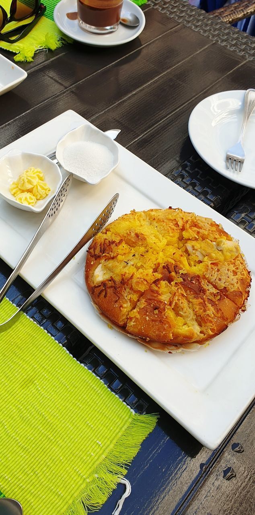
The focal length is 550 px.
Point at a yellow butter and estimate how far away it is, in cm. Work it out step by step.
Location: (29, 187)
Opposite edges: (15, 198), (44, 176)
Size in the image = √((44 - 15)² + (198 - 176)²) = 36 px
True size ≈ 4.3 cm
Distance from the camera = focal length · true size / size in the image = 550 · 4.3 / 36 = 65.7 cm
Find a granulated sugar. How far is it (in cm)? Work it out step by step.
Location: (87, 159)
Opposite edges: (62, 155), (113, 163)
Size in the image = √((113 - 62)² + (163 - 155)²) = 52 px
True size ≈ 6.5 cm
Distance from the camera = focal length · true size / size in the image = 550 · 6.5 / 52 = 68.8 cm
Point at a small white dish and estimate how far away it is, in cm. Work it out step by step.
Location: (88, 136)
Opposite edges: (60, 140), (119, 157)
Size in the image = √((119 - 60)² + (157 - 140)²) = 61 px
True size ≈ 8.1 cm
Distance from the camera = focal length · true size / size in the image = 550 · 8.1 / 61 = 73.0 cm
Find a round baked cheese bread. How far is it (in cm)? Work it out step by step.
Location: (167, 277)
Opposite edges: (86, 258), (247, 297)
Size in the image = √((247 - 86)² + (297 - 258)²) = 166 px
True size ≈ 17.8 cm
Distance from the camera = focal length · true size / size in the image = 550 · 17.8 / 166 = 59.0 cm
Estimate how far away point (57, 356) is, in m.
0.571
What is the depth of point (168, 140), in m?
0.807
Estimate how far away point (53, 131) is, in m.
0.743
